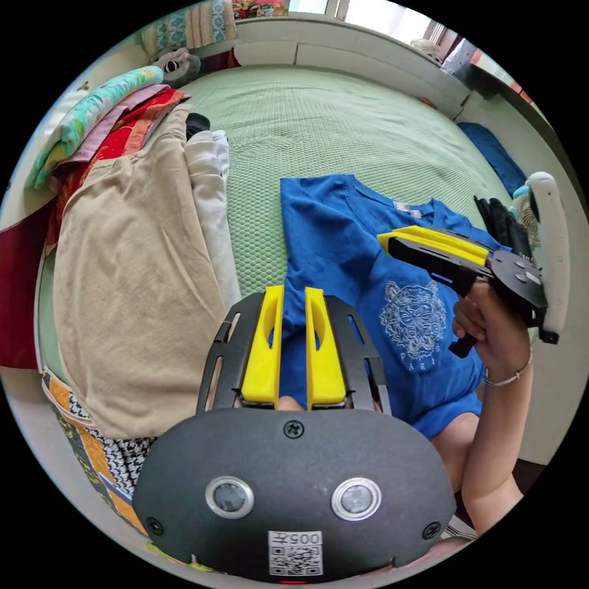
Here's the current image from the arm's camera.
1. Out of pixel (186, 385) and pixel (294, 261), which one is the farther away?
pixel (294, 261)
2. Can you tell me which is farther away, pixel (238, 380) or pixel (192, 396)?
pixel (192, 396)
3. How far away does pixel (172, 302) sit from the point where this was shot? [cm] Roughly is fine.
14 cm
4. If you measured straight from pixel (311, 177) to pixel (294, 261) with a ruler, what would you get? [cm] Roughly is fine.
16 cm
5. Report the depth value at pixel (311, 177). [cm] Roughly is fine.
24 cm
6. Depth to pixel (415, 169), please. [cm] Roughly is fine.
27 cm
